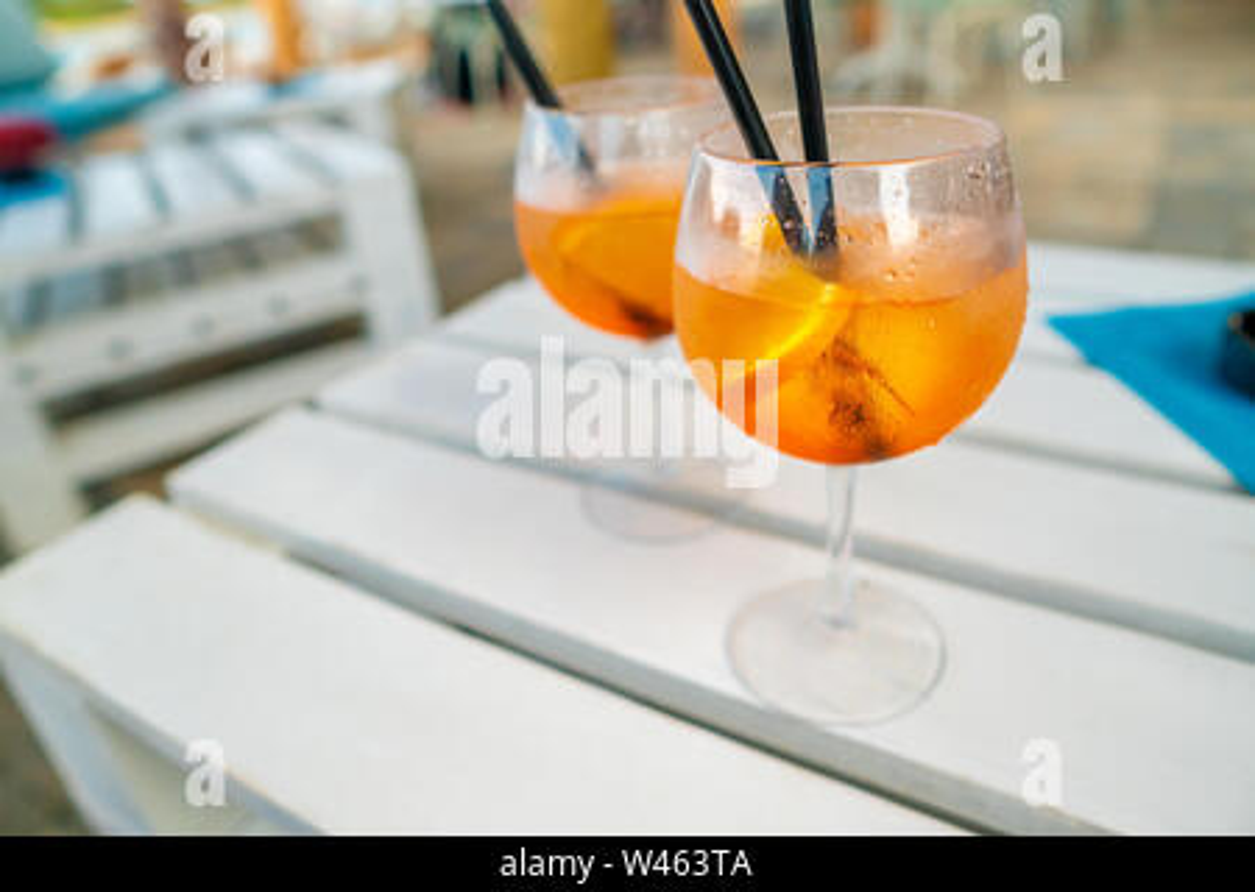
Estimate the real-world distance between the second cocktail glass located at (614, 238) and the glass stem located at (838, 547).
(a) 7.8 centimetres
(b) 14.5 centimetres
(b) 14.5 centimetres
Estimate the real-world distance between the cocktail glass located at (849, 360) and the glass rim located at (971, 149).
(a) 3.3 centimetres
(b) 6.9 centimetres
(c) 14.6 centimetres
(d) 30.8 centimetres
(b) 6.9 centimetres
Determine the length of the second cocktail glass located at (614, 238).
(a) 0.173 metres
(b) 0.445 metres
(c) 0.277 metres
(a) 0.173 metres
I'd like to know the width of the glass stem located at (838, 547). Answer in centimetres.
0.9 centimetres
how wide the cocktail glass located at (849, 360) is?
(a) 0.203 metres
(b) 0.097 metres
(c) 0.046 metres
(b) 0.097 metres
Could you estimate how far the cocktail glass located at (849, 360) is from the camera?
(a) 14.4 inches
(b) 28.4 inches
(a) 14.4 inches
